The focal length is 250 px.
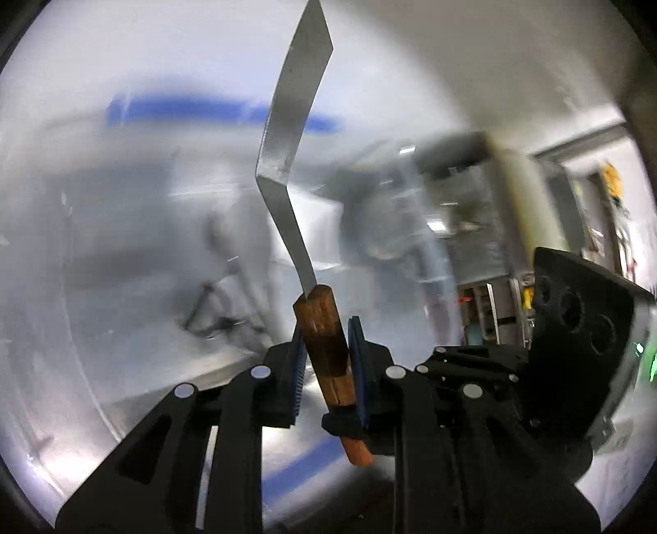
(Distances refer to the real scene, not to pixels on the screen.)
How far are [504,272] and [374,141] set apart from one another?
354 millimetres

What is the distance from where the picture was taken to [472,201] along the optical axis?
435 mm

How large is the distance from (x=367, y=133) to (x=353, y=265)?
7.77 inches

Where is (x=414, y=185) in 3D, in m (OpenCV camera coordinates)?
(0.117, -0.105, 0.308)

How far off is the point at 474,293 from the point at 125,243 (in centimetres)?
243.6

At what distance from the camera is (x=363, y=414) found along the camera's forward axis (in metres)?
0.071

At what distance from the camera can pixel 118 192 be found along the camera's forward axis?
19.3cm

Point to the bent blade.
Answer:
(288, 136)

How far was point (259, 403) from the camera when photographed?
6.8 centimetres

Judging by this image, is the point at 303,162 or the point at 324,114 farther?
the point at 303,162

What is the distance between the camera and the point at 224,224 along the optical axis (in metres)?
0.272

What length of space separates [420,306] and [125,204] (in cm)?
52.6

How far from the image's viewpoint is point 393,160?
0.376 meters

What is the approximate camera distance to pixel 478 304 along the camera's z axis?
201.8 centimetres

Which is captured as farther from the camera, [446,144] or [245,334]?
[446,144]

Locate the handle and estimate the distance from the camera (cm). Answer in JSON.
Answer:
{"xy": [325, 329], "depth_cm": 10.9}

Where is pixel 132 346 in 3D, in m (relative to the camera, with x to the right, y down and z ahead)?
(-0.183, 0.077, 0.179)

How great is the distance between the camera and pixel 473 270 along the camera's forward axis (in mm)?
464

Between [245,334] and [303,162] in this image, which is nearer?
[245,334]
